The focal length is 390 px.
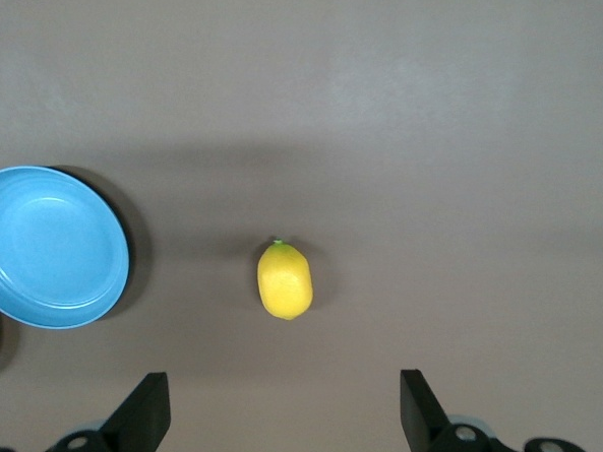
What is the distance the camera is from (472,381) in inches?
20.03

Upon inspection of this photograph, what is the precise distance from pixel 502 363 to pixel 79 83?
610 millimetres

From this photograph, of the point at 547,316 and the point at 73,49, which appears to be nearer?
the point at 73,49

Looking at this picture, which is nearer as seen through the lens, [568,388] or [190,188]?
[190,188]

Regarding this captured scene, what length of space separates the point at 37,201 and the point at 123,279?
0.444ft

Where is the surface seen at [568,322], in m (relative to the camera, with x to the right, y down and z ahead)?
(0.337, 0.122, 0.481)

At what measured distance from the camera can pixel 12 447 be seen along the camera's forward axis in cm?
56.7

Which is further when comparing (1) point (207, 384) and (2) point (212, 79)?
(1) point (207, 384)

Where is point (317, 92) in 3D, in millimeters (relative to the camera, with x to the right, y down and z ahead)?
(18, -144, 427)

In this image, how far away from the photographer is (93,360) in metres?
0.526

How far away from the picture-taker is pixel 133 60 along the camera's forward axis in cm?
42.8

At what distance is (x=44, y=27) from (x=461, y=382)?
645mm

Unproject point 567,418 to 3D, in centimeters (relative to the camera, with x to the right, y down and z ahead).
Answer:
(36.3, 26.3, 51.7)

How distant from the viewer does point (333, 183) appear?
17.76 inches

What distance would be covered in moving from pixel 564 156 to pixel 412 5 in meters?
0.236

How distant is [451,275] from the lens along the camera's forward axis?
1.551ft

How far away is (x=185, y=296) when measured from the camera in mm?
496

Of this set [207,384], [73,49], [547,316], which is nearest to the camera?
[73,49]

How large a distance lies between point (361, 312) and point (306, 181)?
17.8 centimetres

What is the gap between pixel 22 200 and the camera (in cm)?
46.4

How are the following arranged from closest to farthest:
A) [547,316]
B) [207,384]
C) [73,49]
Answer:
1. [73,49]
2. [547,316]
3. [207,384]

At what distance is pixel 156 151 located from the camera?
0.452 metres

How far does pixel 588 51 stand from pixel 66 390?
0.757m
